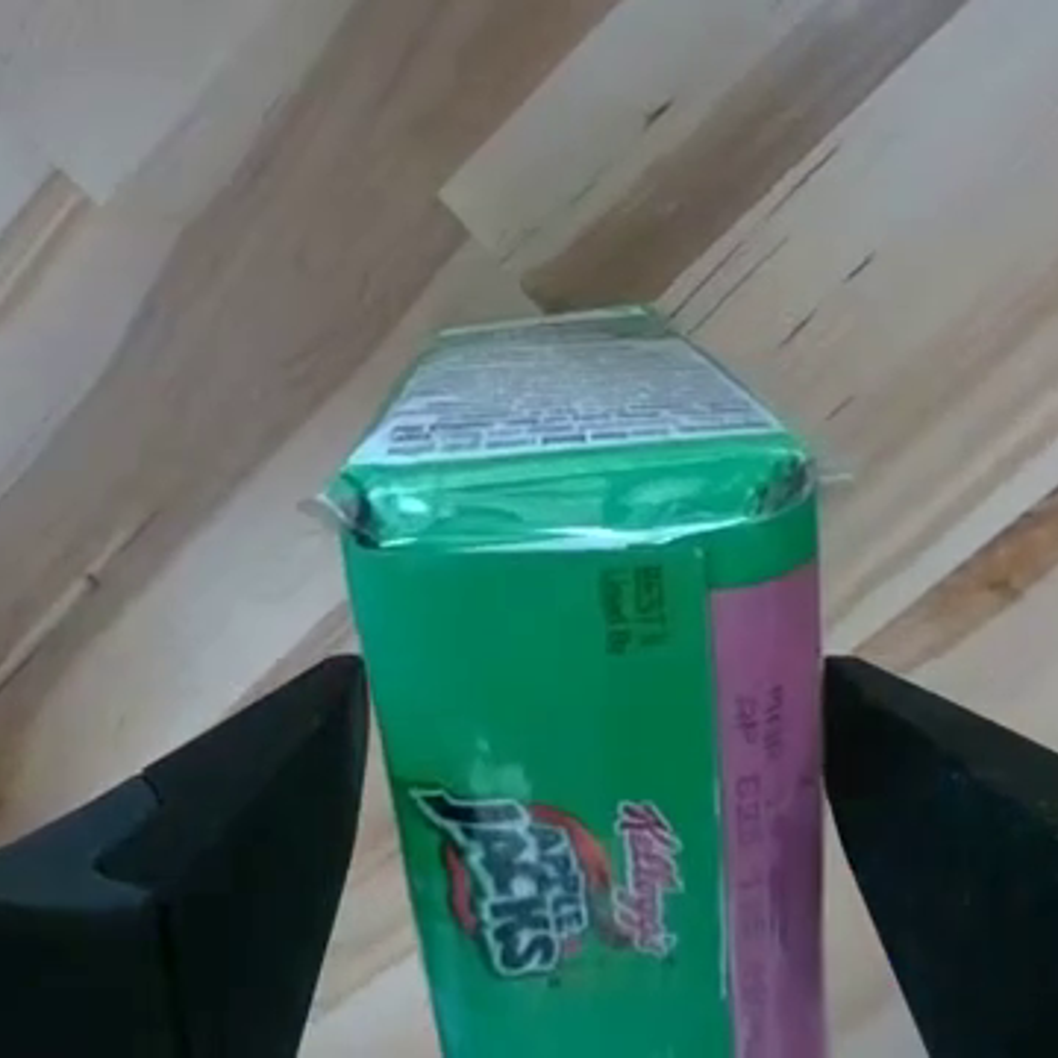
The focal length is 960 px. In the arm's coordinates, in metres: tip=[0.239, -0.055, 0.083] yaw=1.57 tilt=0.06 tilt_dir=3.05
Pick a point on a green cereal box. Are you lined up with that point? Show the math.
Green cereal box: pixel (574, 495)
Going straight down, the gripper lands at: (605, 702)
Offset right in the picture: about -0.006 m
Offset up in the picture: about 0.031 m
Picture right, in the arm's axes = (cos(yaw), sin(yaw)) = (cos(1.57), sin(1.57)) = (0.001, 1.000)
Picture up, in the arm's axes = (-sin(yaw), cos(yaw)) = (-1.000, 0.001)
Move = offset right * picture right + offset up * picture up = -0.006 * (0.001, 1.000) + 0.031 * (-1.000, 0.001) = (-0.031, -0.006) m
Goal = tip + move = (0.239, -0.055) + (-0.031, -0.006) = (0.208, -0.061) m
Distance to move = sqrt((-0.031)^2 + (-0.006)^2) = 0.032 m
Lined up (within 0.02 m)? 0.032 >= 0.02, so no
